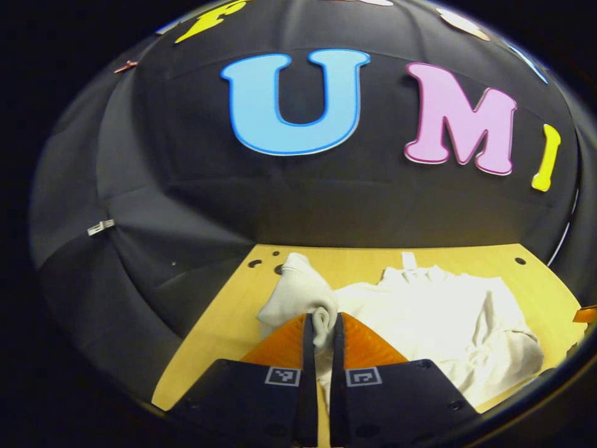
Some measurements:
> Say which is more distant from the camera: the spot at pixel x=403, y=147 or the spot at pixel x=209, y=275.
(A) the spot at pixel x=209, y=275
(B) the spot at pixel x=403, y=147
(A) the spot at pixel x=209, y=275
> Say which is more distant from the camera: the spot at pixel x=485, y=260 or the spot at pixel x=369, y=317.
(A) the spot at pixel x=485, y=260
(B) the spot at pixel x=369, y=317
(A) the spot at pixel x=485, y=260
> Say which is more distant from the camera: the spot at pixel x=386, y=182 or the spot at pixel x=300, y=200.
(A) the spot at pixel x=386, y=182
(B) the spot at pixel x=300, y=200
(B) the spot at pixel x=300, y=200
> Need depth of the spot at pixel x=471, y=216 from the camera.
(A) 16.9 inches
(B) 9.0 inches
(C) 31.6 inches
(A) 16.9 inches
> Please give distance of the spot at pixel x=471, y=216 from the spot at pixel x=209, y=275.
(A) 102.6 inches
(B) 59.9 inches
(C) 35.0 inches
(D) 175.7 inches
(C) 35.0 inches
